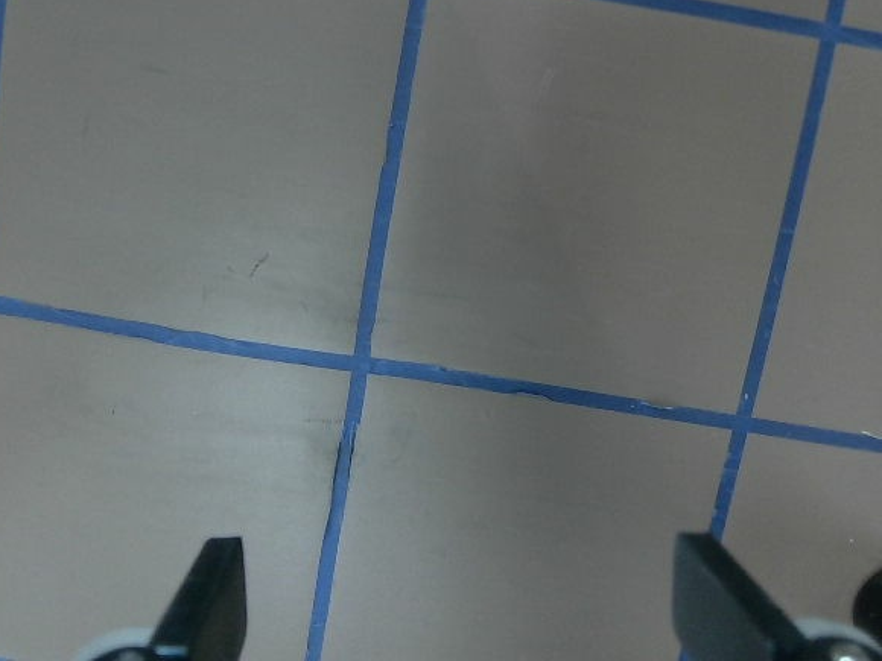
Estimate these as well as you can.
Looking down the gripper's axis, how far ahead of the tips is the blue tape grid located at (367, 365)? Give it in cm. 27.3
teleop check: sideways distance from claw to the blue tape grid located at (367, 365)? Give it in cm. 3.3 left
